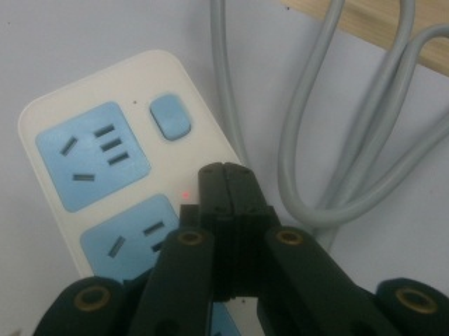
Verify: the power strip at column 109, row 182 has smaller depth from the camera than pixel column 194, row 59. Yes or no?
yes
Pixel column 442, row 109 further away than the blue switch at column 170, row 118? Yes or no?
yes
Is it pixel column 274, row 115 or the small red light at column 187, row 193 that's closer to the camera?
Closer: the small red light at column 187, row 193
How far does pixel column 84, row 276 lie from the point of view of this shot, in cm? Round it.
Depth: 10 centimeters.
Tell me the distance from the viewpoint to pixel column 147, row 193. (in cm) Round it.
Close to 11 centimeters.
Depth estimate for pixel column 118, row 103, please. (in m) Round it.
0.12 meters from the camera.
